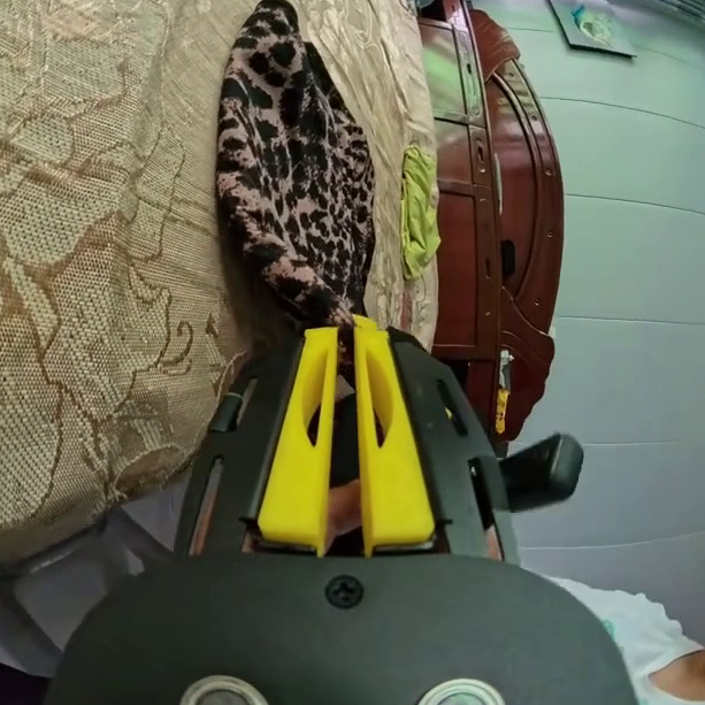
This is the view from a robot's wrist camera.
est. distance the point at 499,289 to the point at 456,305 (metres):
0.21
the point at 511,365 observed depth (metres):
1.36
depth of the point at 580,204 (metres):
1.31
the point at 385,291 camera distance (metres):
0.75
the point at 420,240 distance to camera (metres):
1.02
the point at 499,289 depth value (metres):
1.27
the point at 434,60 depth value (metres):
1.21
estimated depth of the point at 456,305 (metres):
1.26
